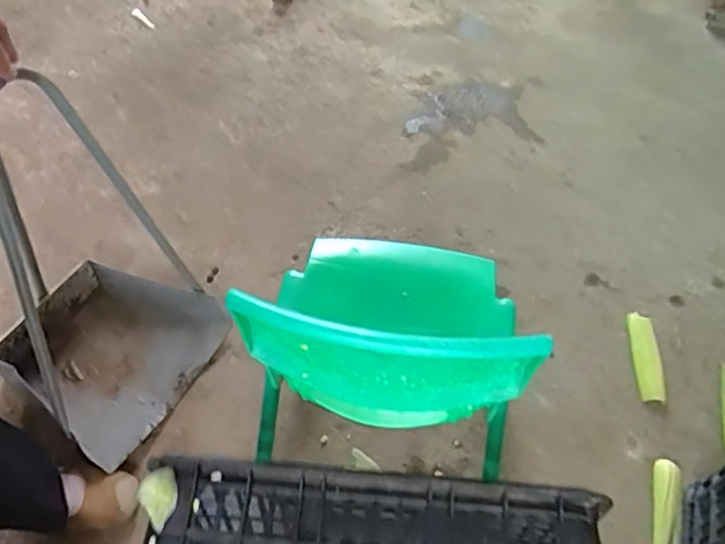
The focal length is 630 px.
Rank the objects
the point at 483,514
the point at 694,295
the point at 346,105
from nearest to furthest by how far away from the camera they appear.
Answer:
the point at 483,514 < the point at 694,295 < the point at 346,105

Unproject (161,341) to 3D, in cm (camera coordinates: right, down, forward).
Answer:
(-35.8, 12.4, 111.4)

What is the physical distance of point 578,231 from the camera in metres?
1.24

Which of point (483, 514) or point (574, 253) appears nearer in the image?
point (483, 514)

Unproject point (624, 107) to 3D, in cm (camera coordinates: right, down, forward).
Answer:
(62.8, -39.5, 153.9)

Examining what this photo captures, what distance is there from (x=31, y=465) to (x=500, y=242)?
0.85 meters

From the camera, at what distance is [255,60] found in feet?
5.38

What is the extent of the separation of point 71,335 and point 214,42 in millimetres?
937

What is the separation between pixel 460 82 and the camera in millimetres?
1509

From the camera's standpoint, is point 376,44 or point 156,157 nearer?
point 156,157

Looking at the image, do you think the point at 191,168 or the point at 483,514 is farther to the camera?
the point at 191,168

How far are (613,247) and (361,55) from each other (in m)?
0.80

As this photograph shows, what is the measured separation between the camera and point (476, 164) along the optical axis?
133.8cm

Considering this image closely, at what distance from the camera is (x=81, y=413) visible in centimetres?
101.1

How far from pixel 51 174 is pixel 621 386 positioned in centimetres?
121.5

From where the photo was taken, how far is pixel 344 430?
100.7 centimetres

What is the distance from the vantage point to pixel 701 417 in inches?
39.69

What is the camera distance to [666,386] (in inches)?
41.59

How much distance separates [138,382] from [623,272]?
88.6cm

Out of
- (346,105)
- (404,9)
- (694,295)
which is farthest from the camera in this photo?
(404,9)

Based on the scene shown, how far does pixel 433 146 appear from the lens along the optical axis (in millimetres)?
1393

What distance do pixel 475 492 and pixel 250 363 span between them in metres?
0.55

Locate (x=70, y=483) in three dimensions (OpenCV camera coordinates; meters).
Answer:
(-0.424, 0.307, 0.905)
